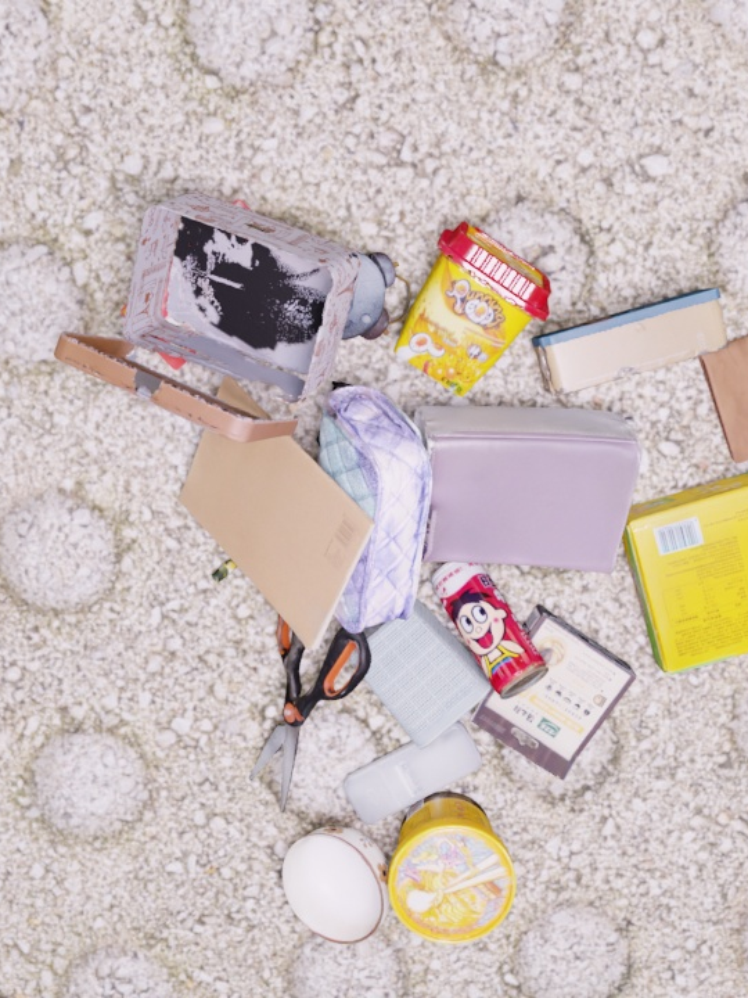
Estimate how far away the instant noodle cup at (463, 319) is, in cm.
114.3
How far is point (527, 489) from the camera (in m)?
1.116
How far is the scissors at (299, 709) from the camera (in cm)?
119.7
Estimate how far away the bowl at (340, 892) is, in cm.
124.1
